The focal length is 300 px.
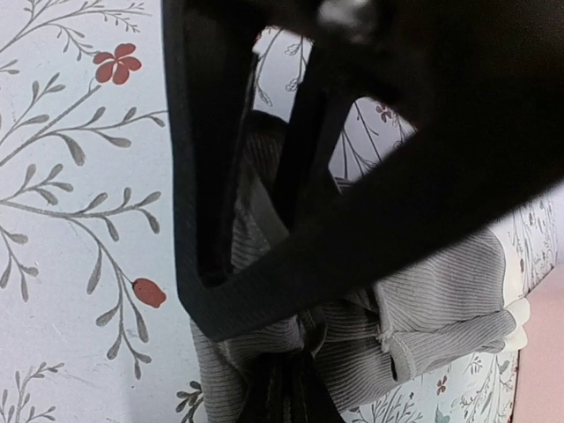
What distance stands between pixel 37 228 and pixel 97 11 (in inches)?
3.47

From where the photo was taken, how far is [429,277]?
121 mm

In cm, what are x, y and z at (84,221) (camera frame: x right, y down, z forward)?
(-6.2, 0.4, 7.9)

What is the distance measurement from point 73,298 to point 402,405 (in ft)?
0.52

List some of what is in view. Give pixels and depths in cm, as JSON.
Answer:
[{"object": "plain grey briefs", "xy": [441, 308], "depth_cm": 12.0}]

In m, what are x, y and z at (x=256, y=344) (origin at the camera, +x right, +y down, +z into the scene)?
(-0.009, 0.042, 0.087)

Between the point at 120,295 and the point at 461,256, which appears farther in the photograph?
the point at 461,256

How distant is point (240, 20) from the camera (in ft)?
0.14

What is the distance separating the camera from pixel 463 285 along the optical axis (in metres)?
0.13

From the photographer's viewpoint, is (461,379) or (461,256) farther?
(461,379)

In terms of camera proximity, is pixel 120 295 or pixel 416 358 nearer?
pixel 120 295

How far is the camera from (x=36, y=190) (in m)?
0.07

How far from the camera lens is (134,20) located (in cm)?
9.5

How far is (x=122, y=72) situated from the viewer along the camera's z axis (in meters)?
0.09

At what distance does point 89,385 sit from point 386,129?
0.17m

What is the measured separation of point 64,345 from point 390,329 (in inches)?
4.56

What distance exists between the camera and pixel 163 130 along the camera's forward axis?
96 mm

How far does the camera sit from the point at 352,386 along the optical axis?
0.350 feet
